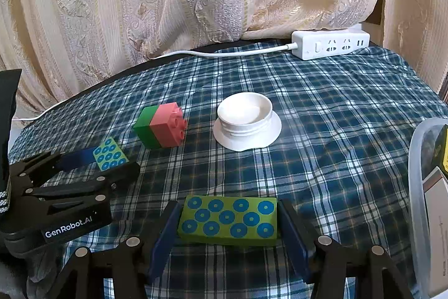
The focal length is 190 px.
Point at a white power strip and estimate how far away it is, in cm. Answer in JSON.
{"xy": [330, 43], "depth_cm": 24.8}
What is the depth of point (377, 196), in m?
0.11
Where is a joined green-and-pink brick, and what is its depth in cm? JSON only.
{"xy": [161, 127], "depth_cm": 16.1}
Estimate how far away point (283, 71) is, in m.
0.24
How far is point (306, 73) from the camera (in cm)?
23.4
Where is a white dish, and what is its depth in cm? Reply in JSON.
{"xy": [246, 121], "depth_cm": 16.0}
